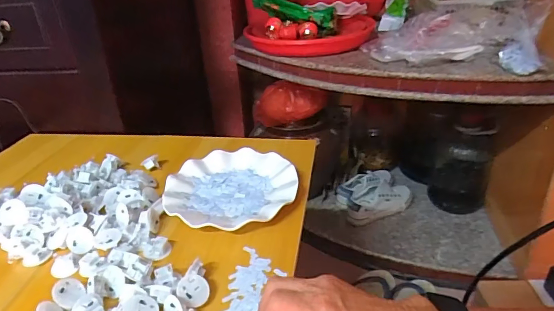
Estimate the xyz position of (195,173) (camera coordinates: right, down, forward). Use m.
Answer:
(-0.125, 0.027, 0.601)

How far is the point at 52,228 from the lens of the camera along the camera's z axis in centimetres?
48.7

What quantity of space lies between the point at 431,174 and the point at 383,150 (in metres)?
0.176

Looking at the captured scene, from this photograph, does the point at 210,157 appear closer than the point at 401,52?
Yes

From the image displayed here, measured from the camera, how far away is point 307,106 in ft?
3.827

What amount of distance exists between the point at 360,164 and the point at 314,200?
0.227m

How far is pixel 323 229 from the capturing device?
122.5 cm

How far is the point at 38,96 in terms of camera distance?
2.593 ft

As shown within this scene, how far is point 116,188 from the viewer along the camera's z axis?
55.6 centimetres

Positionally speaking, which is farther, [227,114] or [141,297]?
[227,114]

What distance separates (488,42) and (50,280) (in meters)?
0.916

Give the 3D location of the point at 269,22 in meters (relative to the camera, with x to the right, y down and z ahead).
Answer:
(-0.024, -0.388, 1.135)

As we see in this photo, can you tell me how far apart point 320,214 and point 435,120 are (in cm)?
47.8

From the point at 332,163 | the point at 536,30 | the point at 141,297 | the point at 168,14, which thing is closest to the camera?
the point at 141,297

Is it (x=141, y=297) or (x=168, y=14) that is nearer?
(x=141, y=297)

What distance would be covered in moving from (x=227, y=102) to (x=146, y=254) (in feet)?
3.129

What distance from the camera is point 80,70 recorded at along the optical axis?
0.750 metres

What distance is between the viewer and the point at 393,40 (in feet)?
3.009

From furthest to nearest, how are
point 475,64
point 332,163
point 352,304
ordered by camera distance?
point 332,163 > point 475,64 > point 352,304

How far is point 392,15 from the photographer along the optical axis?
3.672ft

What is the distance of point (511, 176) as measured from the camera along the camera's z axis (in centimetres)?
106.3

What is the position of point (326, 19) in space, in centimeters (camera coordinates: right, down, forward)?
(13.0, -36.3, 104.5)

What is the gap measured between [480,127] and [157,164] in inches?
36.36
